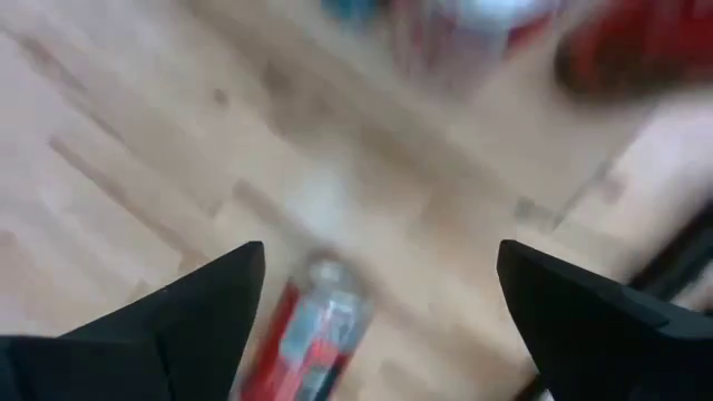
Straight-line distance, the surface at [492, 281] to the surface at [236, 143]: 22.8cm.
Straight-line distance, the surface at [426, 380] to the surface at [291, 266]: 14.4cm.
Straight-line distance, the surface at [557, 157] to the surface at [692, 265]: 11.5cm.
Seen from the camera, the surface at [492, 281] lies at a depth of 27.8cm.
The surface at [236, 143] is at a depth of 29.0cm.
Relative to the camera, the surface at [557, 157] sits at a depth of 26.2cm.
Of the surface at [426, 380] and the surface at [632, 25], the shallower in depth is the surface at [632, 25].
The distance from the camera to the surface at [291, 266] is 29.6cm.
